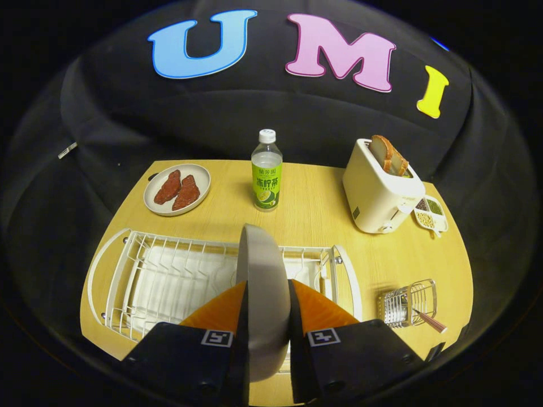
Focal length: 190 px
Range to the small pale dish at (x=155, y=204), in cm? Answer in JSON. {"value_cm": 41.4}
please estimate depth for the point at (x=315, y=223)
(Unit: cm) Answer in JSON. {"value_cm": 42.2}
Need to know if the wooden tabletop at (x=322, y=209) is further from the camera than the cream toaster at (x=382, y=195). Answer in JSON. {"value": true}
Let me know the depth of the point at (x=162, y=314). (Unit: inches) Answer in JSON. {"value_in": 9.1}
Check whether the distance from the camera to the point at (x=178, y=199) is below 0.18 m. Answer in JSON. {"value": false}
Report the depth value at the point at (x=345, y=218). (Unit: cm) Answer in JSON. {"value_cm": 43.8}
